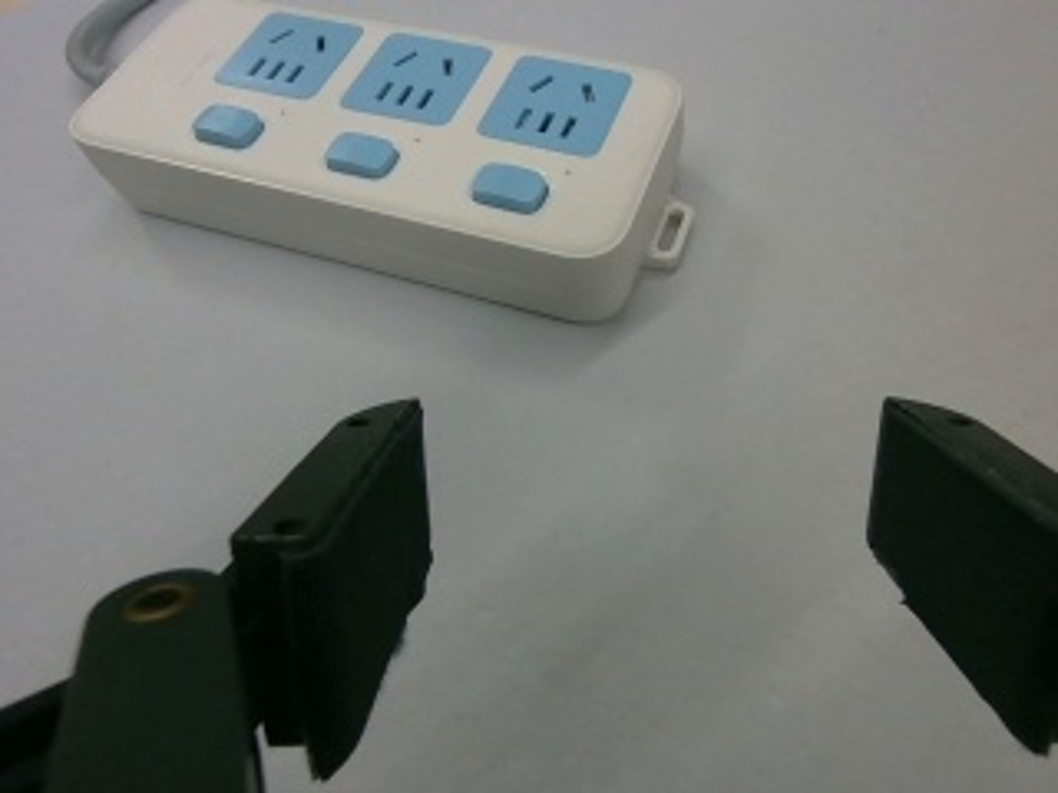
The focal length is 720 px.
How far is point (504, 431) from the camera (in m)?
0.179
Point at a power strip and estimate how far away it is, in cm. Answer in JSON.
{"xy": [451, 160], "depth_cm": 18.5}
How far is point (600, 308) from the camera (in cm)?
18.6
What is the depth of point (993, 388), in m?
0.179
